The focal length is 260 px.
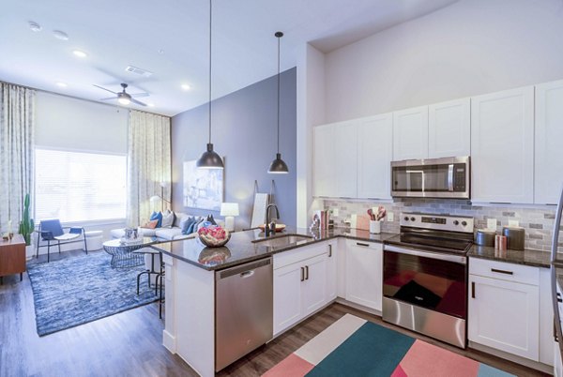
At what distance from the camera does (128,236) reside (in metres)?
4.50

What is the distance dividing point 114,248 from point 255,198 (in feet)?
8.08

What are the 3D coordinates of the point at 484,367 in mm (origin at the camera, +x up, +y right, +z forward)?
(-1502, 1707, 2160)

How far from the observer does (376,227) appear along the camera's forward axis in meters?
3.26

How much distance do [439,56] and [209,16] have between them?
2.81 meters

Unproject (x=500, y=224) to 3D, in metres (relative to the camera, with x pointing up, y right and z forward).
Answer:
(-0.37, 2.27, 2.66)

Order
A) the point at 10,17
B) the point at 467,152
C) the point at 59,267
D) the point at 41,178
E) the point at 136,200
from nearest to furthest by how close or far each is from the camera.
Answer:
the point at 467,152, the point at 10,17, the point at 59,267, the point at 41,178, the point at 136,200

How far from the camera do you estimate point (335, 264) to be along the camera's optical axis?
3250mm

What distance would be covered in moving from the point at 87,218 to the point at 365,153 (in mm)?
6716

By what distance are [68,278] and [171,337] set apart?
3.12 m

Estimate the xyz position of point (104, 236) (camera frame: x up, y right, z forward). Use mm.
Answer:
(-1224, -4480, 6512)

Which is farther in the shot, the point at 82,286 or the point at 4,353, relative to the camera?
the point at 82,286

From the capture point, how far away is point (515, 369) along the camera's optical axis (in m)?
2.14

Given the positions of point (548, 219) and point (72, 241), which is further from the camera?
point (72, 241)

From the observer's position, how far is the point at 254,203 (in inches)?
195

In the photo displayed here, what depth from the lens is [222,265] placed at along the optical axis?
1.95 meters

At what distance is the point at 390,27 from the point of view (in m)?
3.44

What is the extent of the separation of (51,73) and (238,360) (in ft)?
19.3

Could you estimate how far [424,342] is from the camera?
2.48m

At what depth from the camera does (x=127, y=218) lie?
6.78 m

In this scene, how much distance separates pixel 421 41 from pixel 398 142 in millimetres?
1333

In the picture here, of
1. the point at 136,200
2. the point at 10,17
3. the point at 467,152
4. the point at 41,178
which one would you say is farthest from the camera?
the point at 136,200

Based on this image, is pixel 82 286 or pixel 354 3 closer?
pixel 354 3
